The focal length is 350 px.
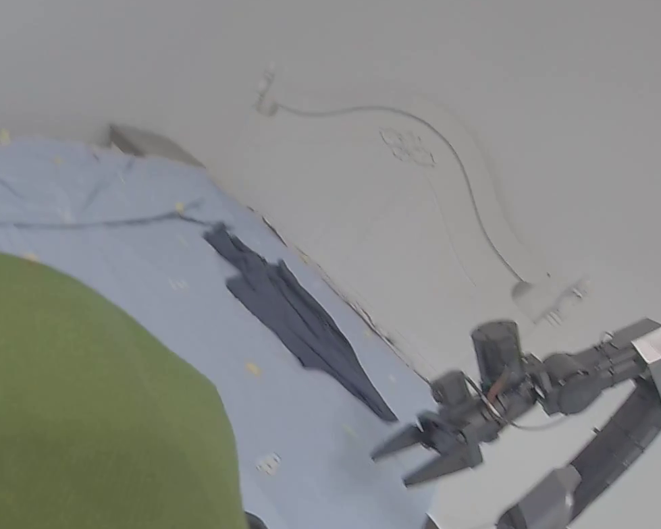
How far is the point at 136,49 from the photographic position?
1415 mm

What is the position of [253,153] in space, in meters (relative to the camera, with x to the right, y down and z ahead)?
(-0.315, -0.496, 1.524)

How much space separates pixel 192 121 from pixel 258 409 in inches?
65.67

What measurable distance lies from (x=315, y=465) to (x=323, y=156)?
1.14 m

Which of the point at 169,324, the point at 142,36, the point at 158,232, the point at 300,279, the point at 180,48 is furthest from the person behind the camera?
the point at 180,48

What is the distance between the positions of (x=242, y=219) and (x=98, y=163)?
1.974ft

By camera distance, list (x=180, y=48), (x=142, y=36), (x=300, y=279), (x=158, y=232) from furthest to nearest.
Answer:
(x=180, y=48) → (x=142, y=36) → (x=300, y=279) → (x=158, y=232)

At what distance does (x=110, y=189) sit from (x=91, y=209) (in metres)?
0.10

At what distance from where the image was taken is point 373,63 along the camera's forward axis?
131.7 centimetres

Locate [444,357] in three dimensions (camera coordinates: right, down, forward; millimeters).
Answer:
(395, 295, 1184)

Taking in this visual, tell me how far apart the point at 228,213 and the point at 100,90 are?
100.6cm

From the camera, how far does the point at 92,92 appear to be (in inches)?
53.04

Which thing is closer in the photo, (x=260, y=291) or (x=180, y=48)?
(x=260, y=291)

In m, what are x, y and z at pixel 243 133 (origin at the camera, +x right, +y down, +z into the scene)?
(-0.362, -0.602, 1.550)

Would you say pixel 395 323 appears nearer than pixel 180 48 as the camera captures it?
Yes

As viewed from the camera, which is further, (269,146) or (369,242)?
(269,146)

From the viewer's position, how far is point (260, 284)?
911 mm

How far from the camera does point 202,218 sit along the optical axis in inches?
41.12

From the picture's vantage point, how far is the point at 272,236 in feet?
4.48

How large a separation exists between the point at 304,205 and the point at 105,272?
0.94 m

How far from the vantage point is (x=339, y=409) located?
70.2 centimetres

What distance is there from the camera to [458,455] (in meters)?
0.34

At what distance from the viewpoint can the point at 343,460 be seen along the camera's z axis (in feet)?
1.89
